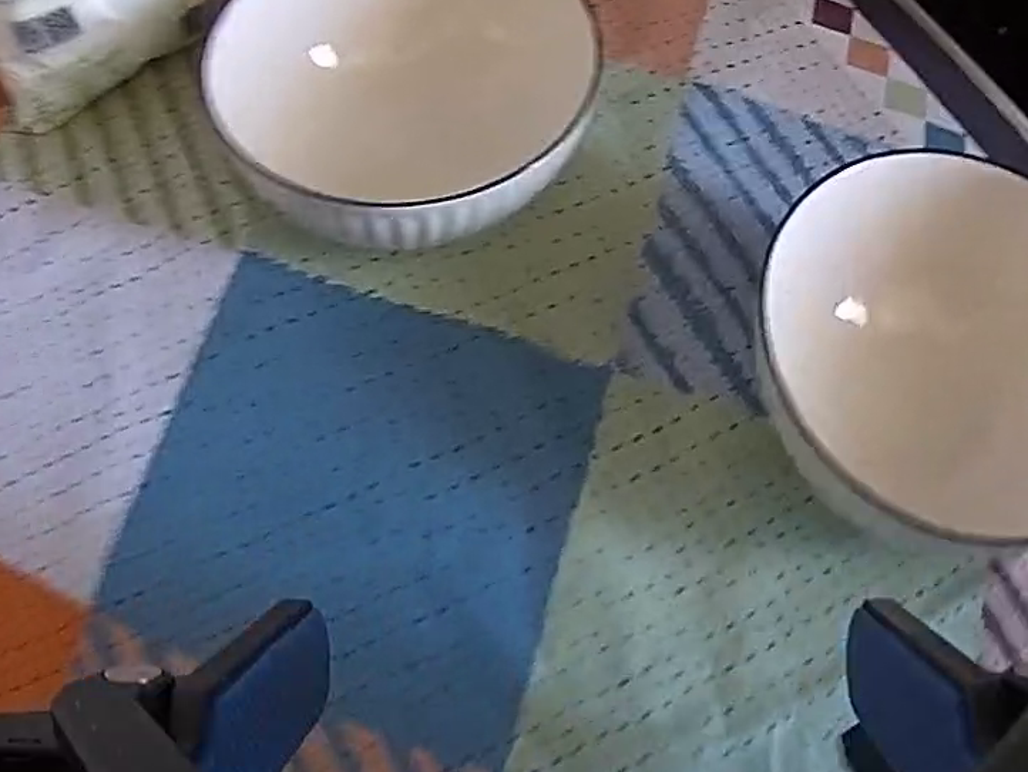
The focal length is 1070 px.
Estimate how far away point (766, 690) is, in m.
0.280
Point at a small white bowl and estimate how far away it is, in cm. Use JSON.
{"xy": [402, 84], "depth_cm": 33.5}
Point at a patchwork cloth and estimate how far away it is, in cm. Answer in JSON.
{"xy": [30, 412], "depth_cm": 30.3}
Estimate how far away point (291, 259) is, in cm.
33.3
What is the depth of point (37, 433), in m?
0.300
